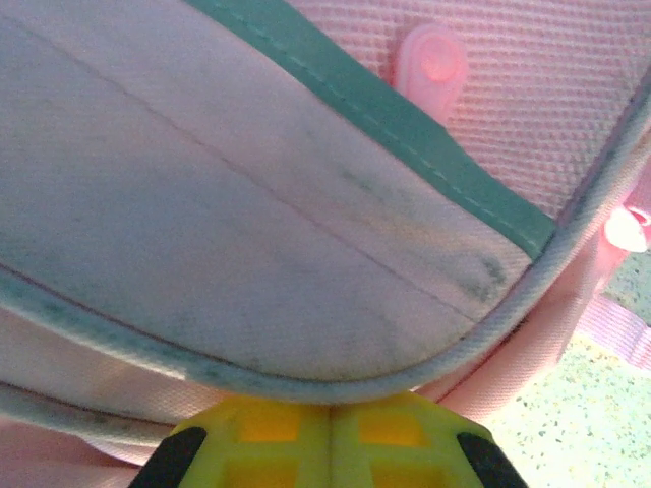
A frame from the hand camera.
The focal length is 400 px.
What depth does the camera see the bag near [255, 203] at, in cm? 5.9cm
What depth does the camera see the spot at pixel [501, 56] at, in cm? 6.8cm
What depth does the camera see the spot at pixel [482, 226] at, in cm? 6.4cm
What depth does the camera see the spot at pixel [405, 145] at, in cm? 6.1cm
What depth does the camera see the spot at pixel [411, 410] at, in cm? 7.0cm
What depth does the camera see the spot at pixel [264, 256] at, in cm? 6.0cm
